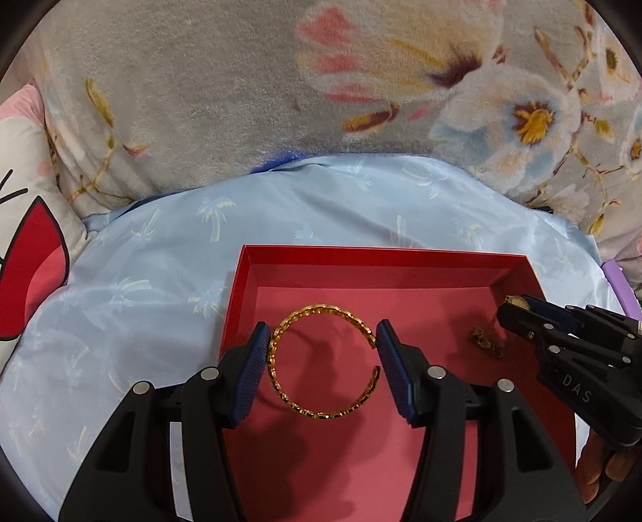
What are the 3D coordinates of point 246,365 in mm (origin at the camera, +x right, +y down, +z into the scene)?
(-26, 36, 76)

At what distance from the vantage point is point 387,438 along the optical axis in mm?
128

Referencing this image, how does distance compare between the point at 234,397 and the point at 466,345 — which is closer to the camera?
the point at 234,397

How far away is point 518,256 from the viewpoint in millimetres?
168

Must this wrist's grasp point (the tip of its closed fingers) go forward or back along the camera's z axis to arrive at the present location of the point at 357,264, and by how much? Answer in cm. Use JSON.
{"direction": "forward", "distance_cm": 4.3}

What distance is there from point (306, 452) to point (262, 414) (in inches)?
1.51

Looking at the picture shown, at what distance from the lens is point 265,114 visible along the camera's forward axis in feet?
0.662

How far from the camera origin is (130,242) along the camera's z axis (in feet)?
0.670

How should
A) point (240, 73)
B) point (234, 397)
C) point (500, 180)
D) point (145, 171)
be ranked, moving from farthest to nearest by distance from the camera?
point (500, 180) > point (145, 171) > point (240, 73) > point (234, 397)

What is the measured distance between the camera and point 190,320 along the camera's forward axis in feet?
0.575

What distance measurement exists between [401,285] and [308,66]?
0.662 feet

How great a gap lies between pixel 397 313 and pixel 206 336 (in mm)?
149

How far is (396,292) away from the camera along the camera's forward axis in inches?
7.71

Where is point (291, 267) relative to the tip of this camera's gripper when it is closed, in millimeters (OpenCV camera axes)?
(-21, -30, 45)

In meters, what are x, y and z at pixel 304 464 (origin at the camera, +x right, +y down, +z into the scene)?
(-0.010, 0.128, 0.116)

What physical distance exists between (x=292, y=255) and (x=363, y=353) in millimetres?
85

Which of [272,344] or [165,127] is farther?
[165,127]

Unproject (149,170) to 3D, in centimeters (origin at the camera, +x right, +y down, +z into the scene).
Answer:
(-20.4, -10.7, 22.8)

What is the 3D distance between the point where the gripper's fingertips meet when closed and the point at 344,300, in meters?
0.062

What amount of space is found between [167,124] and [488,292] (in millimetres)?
361

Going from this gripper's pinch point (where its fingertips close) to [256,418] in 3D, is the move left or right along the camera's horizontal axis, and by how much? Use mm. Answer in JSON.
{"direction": "left", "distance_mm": 42}

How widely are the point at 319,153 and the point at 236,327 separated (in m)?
0.191

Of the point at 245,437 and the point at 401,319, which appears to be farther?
the point at 401,319

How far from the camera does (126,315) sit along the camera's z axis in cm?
16.2

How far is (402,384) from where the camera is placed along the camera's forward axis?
71 mm

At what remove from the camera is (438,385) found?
62 mm

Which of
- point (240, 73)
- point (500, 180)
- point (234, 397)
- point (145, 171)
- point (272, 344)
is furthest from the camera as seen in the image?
point (500, 180)
